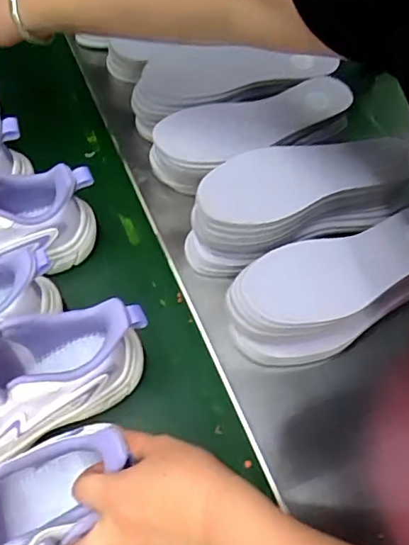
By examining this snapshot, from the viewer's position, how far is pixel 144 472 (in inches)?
13.16

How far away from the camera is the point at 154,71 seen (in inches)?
20.85

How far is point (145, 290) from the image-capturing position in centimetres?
53.2

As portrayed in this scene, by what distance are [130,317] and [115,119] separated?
29.8cm

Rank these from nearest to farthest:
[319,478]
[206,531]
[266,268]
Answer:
[206,531] < [266,268] < [319,478]

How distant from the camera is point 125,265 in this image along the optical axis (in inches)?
21.12

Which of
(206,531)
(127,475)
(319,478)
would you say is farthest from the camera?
(319,478)

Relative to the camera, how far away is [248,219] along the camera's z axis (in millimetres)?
457

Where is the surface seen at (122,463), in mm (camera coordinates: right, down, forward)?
(-55, 128, 356)

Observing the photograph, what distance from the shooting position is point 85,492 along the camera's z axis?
13.73 inches

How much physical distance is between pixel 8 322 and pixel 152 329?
0.15m

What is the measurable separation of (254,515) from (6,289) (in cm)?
31.3

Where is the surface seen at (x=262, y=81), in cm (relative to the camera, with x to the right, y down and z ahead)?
(6.3, -20.9, 57.0)

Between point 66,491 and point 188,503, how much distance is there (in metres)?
0.15

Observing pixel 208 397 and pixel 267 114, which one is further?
pixel 267 114

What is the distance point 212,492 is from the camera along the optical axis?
1.013 ft

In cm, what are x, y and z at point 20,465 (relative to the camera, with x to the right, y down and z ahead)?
(-12.7, 13.4, 36.2)

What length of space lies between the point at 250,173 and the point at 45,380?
0.25 m

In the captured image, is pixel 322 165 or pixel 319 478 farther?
pixel 319 478

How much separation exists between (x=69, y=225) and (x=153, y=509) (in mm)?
267

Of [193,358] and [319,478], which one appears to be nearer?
[193,358]

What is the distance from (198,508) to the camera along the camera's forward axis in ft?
1.02

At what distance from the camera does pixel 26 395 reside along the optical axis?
38.5cm
